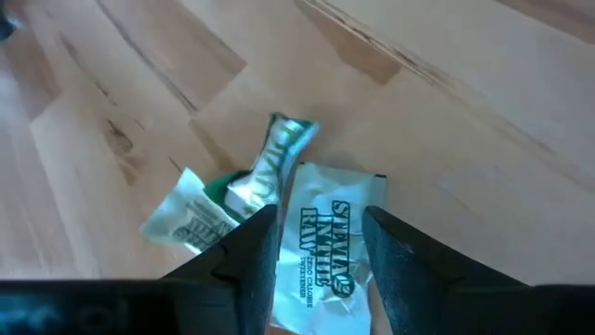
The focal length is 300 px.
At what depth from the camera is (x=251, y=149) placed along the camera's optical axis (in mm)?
136

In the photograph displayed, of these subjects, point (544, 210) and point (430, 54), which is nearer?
point (544, 210)

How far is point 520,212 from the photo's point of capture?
0.096 meters

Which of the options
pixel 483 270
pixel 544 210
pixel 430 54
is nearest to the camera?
pixel 483 270

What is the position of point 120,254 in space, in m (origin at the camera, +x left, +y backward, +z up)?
(0.085, -0.141, -0.040)

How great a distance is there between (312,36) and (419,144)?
0.245 ft

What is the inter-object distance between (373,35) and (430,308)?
0.113m

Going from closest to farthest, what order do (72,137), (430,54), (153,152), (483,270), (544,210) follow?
(483,270), (544,210), (430,54), (153,152), (72,137)

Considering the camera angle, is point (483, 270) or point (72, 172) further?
point (72, 172)

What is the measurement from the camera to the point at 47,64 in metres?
0.215

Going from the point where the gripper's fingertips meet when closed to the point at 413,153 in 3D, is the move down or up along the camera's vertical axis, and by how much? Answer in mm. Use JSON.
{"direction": "up", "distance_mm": 26}

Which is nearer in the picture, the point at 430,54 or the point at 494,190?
the point at 494,190

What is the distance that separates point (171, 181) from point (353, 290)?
98 millimetres

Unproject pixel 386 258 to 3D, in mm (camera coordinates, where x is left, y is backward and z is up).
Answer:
(-27, -94, -27)

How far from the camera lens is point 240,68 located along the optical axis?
15.4 cm

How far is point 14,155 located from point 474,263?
25.9 cm

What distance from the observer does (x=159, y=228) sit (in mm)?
138

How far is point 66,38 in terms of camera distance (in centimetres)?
21.9

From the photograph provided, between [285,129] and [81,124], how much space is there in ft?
0.462

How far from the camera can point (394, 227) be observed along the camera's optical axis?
0.300 feet

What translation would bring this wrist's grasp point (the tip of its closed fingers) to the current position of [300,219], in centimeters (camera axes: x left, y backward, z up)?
(1.0, -0.1, 0.1)

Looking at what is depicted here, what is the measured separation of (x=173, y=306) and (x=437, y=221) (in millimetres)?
91

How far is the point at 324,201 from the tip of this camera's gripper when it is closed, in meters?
0.008

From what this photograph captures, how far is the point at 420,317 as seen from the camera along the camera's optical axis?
7.4cm

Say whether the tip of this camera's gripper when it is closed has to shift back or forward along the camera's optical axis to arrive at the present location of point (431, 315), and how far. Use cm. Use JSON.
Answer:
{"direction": "back", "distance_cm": 4.1}

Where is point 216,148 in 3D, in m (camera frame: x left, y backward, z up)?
(0.040, -0.143, 0.011)

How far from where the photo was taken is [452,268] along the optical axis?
65 mm
